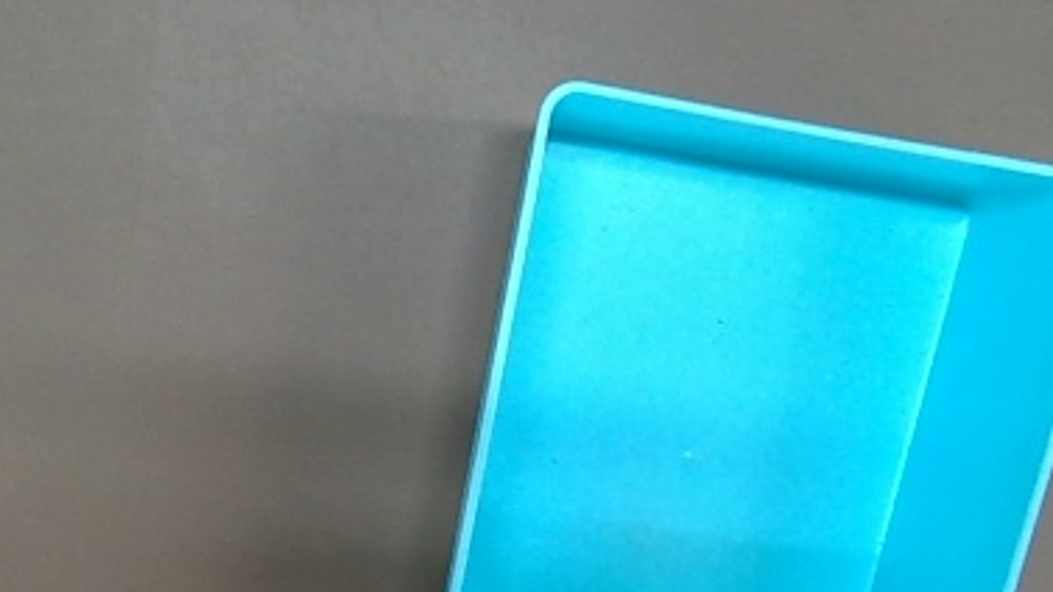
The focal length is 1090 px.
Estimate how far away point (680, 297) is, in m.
0.542
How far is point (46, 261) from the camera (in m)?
0.538
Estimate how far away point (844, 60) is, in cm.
51.9
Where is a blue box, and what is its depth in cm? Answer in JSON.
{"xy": [791, 344], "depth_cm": 54.6}
